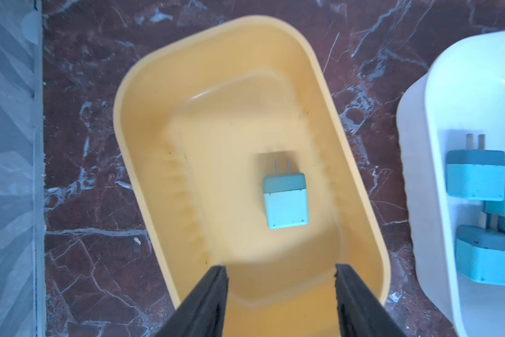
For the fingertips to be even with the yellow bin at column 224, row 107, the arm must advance 16 cm.
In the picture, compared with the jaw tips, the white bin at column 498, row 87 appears higher.
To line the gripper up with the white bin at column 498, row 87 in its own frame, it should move 24 cm to the right and 5 cm up.
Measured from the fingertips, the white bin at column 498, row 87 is 30 cm away.
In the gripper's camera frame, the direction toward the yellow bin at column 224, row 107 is up.
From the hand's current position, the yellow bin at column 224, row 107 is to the left.
